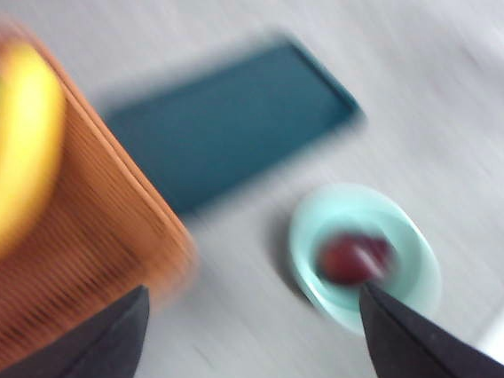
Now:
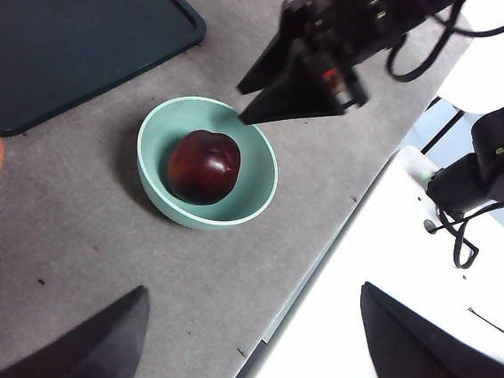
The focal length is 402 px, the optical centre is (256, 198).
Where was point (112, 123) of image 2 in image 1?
[271, 210]
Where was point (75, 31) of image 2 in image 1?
[245, 124]
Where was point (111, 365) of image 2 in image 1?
on the gripper
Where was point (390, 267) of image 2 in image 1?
out of view
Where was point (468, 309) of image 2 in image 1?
out of view
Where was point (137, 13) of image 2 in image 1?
[296, 101]
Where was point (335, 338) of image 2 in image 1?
out of view
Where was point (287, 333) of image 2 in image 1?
out of view
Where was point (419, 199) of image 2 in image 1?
out of view
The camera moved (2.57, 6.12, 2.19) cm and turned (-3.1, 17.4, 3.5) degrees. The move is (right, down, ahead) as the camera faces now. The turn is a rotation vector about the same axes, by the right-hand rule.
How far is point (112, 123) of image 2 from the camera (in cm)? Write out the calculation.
Same point in image 1: (271, 210)
Lens distortion: small
Corrected for the turn = (271, 210) rotated by (3.1, -17.4, -3.5) degrees = (146, 191)
Shift in y = 191 − 123 = 68 px
Pixels from centre = 191 − 198 = -7 px
Depth = (focal length × move down − pixels from centre × move ahead) / shift = (402 × 6.12 − (-7) × 2.19) / 68 = (2460.24 − (-15.33)) / 68 = 2475.57 / 68 = 36.4 cm
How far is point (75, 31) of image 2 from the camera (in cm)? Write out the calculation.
Same point in image 1: (245, 124)
Lens distortion: small
Corrected for the turn = (245, 124) rotated by (3.1, -17.4, -3.5) degrees = (111, 101)
Shift in y = 101 − 31 = 70 px
Pixels from centre = 101 − 198 = -97 px
Depth = (focal length × move down − pixels from centre × move ahead) / shift = (402 × 6.12 − (-97) × 2.19) / 70 = (2460.24 − (-212.43)) / 70 = 2672.67 / 70 = 38.2 cm
